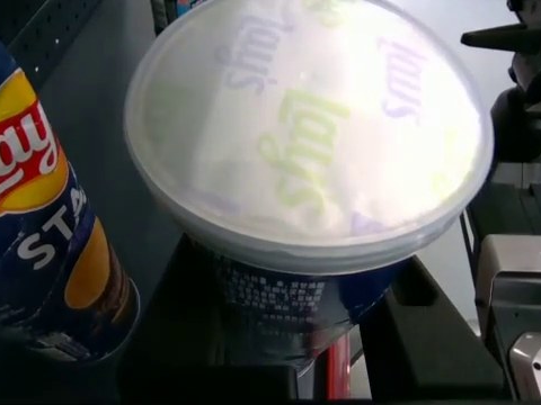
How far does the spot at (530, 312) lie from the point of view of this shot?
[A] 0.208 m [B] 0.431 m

[B]

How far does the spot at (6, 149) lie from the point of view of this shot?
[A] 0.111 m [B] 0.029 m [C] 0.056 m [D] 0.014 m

[A]

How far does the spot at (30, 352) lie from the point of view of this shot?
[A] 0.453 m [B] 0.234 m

[B]

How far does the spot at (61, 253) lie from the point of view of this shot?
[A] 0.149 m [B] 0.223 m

[A]

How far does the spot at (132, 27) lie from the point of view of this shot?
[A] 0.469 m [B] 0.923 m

[A]

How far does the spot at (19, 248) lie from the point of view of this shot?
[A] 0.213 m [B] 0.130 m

[B]

